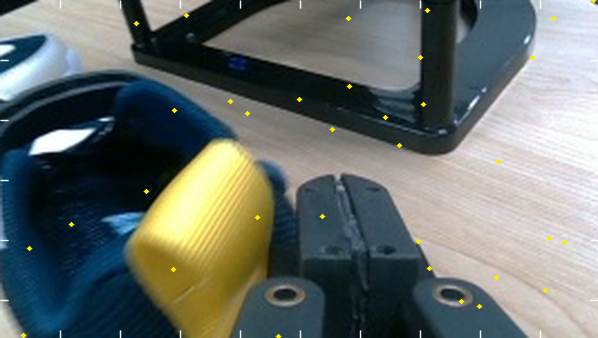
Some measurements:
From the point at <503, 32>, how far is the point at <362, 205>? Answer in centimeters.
26.6 centimetres
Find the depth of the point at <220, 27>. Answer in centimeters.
40.6 centimetres
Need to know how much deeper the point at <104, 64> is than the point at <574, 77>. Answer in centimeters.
11.2 centimetres
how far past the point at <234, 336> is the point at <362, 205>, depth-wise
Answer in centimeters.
3.4 centimetres
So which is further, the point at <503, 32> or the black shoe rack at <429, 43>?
The point at <503, 32>
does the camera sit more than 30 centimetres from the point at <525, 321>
Nope
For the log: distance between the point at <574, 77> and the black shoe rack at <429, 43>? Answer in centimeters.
12.0 centimetres
